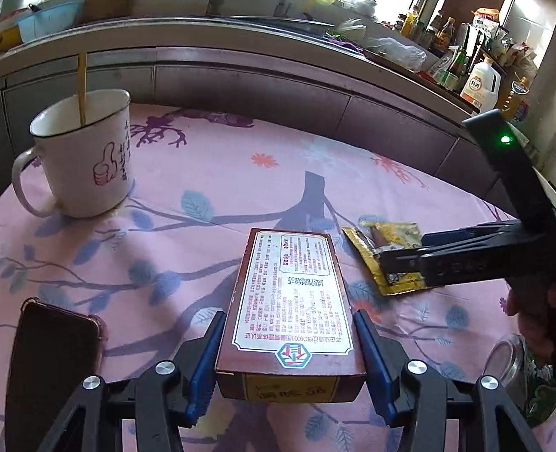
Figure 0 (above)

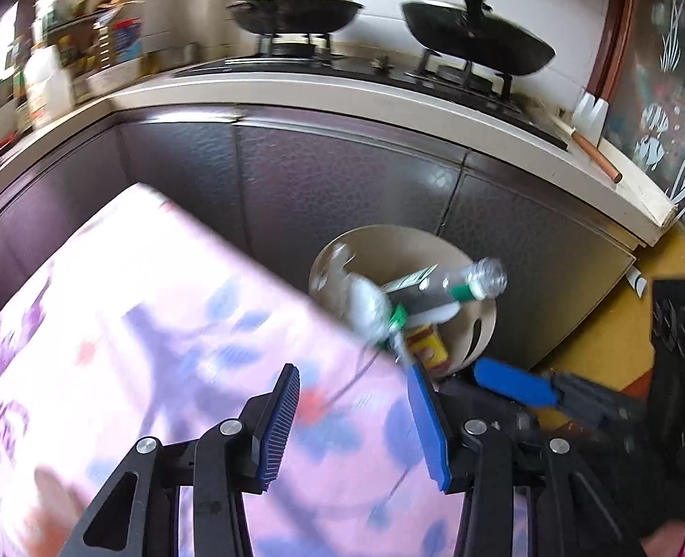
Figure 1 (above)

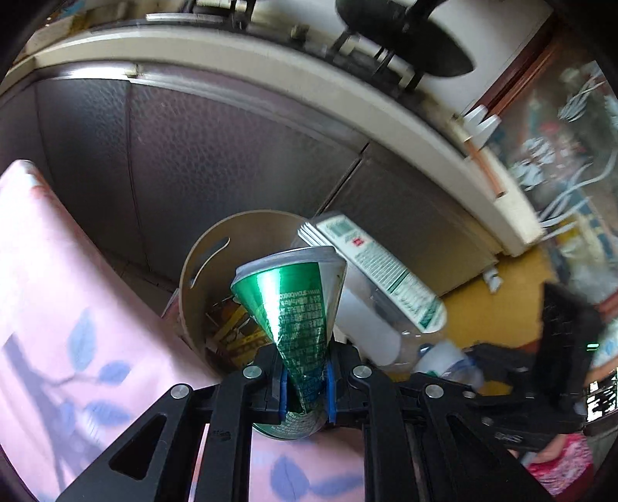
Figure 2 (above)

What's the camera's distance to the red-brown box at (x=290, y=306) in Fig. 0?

111 millimetres

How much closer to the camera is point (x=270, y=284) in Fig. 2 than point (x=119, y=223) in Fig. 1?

191 millimetres

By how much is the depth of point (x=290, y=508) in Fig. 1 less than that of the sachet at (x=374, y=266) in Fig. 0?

75 millimetres

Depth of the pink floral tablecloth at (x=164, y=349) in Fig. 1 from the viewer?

199 millimetres

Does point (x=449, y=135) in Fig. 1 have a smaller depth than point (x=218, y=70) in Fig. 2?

Nope

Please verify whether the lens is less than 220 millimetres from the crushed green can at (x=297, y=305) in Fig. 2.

Yep

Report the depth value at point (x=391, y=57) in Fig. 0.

796 millimetres

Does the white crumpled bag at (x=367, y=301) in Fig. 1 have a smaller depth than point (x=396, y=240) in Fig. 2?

Yep

